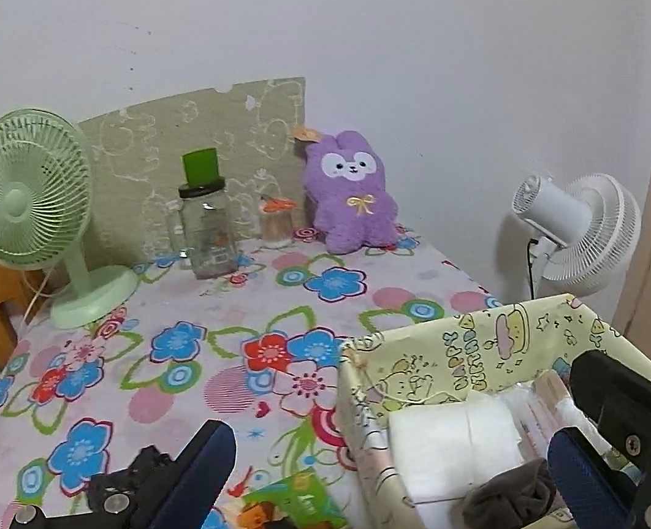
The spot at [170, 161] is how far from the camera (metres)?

0.614m

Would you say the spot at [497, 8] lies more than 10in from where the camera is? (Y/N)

Y

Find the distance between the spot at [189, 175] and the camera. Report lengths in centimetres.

51.4cm

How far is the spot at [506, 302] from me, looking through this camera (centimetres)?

94.4cm

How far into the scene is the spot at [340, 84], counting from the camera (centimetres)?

63.2cm

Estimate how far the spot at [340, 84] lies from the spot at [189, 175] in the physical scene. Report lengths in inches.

12.4in

